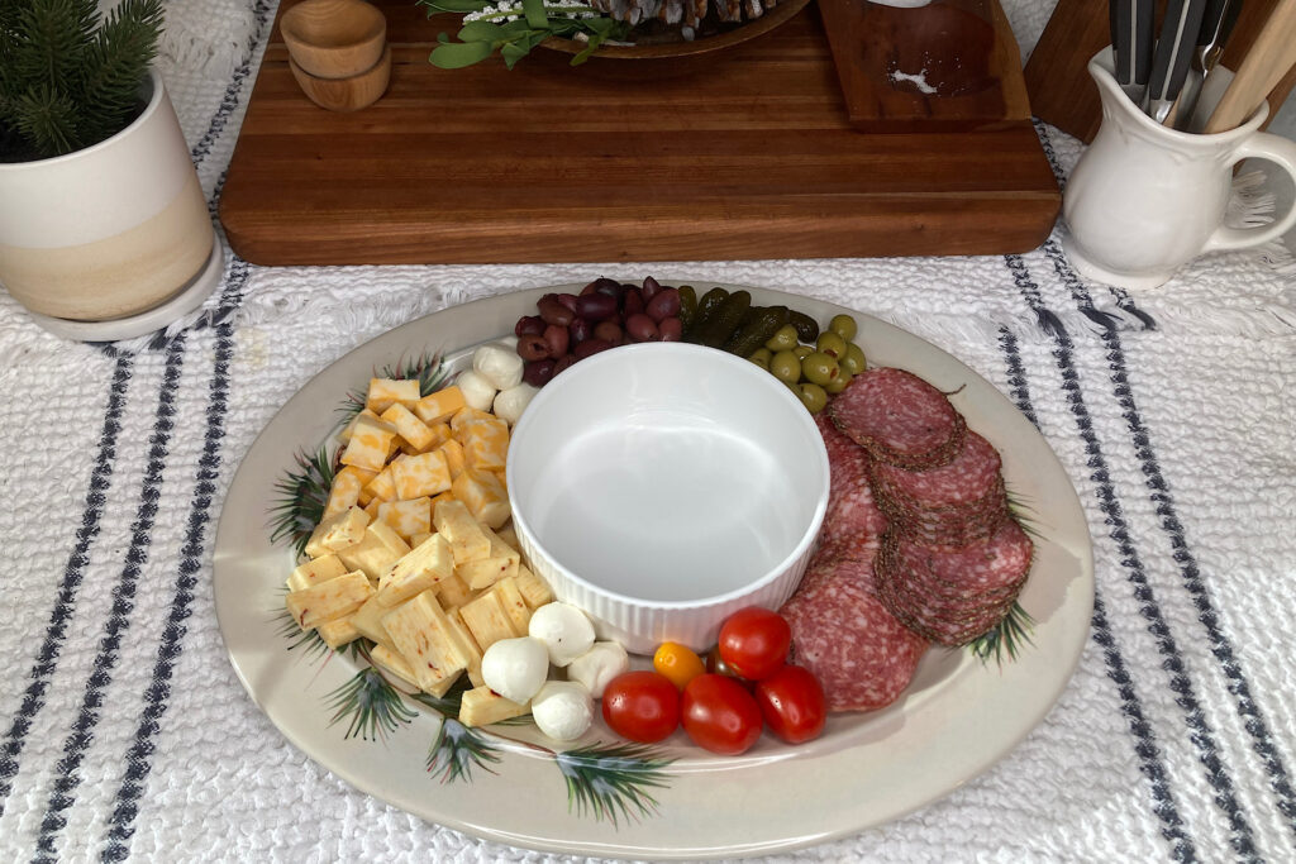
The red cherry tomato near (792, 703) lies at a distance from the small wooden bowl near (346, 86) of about 0.497 m.
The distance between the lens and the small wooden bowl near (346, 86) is 1.003 m.
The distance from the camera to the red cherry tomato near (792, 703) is 0.730 m.
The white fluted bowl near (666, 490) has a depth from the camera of 0.843 m.
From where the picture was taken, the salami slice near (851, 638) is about 0.758 m away.
